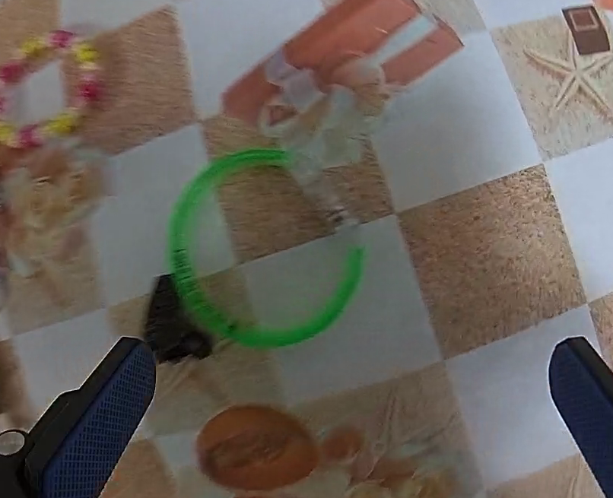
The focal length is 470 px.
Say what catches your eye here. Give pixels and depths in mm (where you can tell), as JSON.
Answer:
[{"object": "green bangle", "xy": [265, 250]}, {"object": "black clip", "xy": [173, 322], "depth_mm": 180}]

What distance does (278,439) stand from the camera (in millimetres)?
188

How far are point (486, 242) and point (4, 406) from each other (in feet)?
0.839

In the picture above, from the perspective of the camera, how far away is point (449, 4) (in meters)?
0.180

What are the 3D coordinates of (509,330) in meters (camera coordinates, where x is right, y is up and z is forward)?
(0.082, -0.034, 0.176)

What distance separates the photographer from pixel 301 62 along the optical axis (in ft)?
0.616

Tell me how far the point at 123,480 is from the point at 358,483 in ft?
0.370

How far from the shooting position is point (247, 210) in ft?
0.623

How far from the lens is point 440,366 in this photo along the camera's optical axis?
0.180 meters

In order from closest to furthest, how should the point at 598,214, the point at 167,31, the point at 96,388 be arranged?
the point at 96,388 < the point at 598,214 < the point at 167,31

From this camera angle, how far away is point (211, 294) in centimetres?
19.1

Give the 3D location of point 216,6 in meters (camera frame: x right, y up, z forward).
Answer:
(-0.044, 0.111, 0.193)

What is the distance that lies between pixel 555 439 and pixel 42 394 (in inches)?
9.51

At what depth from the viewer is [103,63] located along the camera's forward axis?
0.656ft

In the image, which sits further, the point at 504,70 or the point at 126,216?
the point at 126,216

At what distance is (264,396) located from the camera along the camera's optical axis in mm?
189

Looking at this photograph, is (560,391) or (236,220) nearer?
(560,391)

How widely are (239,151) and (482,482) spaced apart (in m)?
0.175
